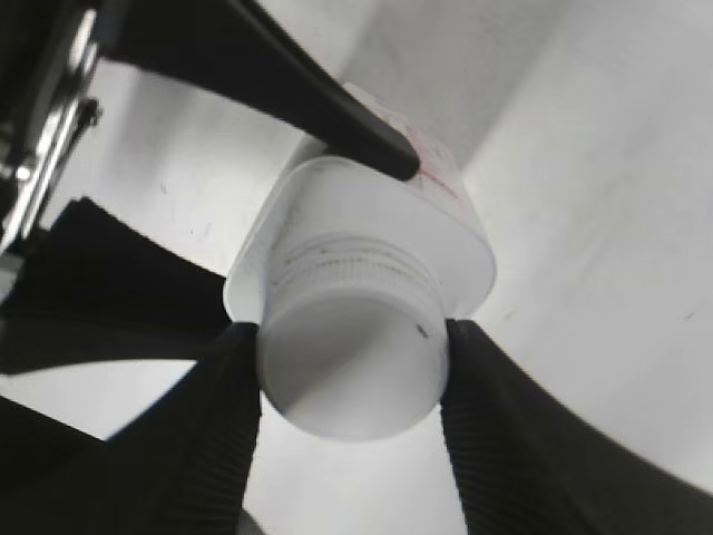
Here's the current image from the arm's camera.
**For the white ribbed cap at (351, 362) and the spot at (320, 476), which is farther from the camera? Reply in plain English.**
In this photo, of the white ribbed cap at (351, 362) and the spot at (320, 476), the more distant one is the spot at (320, 476).

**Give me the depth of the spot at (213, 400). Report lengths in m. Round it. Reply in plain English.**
Relative to the camera, the spot at (213, 400) sits at a depth of 0.09 m.

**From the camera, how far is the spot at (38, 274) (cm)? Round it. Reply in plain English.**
The distance from the camera to the spot at (38, 274) is 13 cm.

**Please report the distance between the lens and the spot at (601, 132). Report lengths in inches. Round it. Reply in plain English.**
The spot at (601, 132) is at a depth of 8 in.

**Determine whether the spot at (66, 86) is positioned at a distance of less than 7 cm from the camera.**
No.

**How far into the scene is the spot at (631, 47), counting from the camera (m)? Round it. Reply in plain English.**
The estimated depth of the spot at (631, 47) from the camera is 0.19 m.

